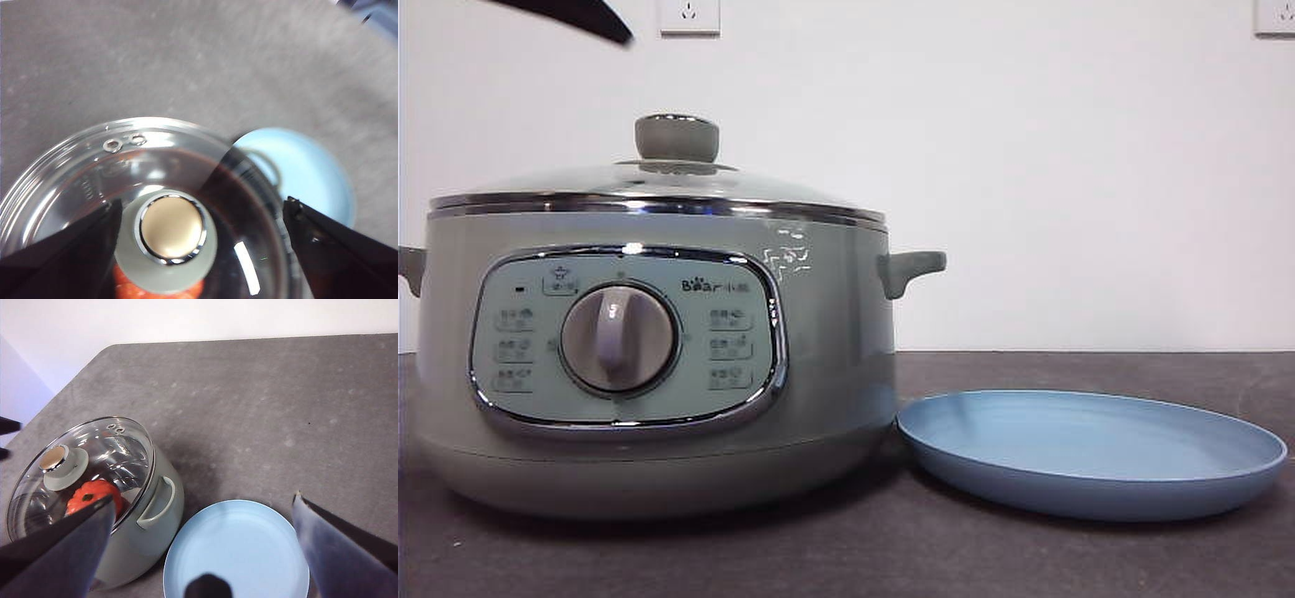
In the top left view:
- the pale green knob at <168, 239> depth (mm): 175
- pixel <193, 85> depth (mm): 529
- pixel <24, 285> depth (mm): 69
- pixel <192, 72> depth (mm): 547
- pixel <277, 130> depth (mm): 492
